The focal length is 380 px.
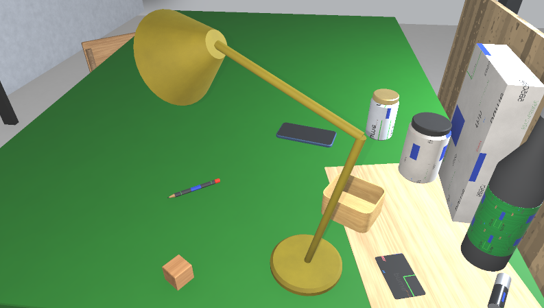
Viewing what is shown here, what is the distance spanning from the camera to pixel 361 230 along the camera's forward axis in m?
0.720

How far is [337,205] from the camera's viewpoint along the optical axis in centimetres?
72.2

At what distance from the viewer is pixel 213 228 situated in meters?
0.736

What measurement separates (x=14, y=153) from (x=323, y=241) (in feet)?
2.592

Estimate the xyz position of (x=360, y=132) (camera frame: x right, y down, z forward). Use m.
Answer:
(0.108, -0.026, 0.462)

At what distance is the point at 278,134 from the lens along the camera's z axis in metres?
0.995

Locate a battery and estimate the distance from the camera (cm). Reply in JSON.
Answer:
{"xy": [499, 293], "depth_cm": 59.5}

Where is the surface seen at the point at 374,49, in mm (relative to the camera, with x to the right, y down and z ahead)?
(410, -415, 1515)

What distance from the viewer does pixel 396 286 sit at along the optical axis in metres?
0.628

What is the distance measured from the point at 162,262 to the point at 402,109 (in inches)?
31.58

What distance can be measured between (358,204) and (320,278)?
217 millimetres

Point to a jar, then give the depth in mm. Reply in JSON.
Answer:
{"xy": [382, 114], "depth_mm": 935}

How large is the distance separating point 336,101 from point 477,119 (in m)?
0.520

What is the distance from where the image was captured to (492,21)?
5.000ft

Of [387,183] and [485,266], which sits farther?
[387,183]

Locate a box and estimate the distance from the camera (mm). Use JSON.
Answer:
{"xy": [486, 124], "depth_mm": 637}

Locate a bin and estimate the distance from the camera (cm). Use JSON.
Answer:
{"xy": [357, 199], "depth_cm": 79.7}

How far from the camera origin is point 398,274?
0.648 m

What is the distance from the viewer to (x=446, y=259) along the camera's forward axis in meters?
0.674

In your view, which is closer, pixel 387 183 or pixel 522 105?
pixel 522 105
